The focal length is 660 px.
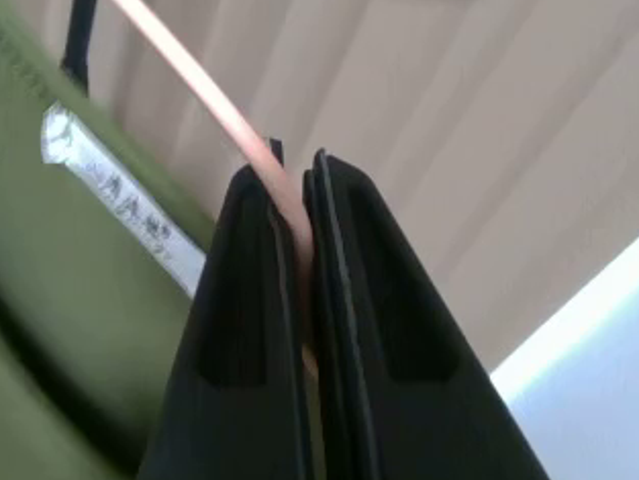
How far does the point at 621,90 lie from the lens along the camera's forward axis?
2.050ft

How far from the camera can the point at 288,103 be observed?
82.5cm

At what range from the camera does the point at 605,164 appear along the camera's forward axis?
2.194 feet

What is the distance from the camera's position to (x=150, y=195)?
131 millimetres

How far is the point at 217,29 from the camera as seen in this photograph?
728 millimetres

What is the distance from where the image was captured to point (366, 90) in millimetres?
819
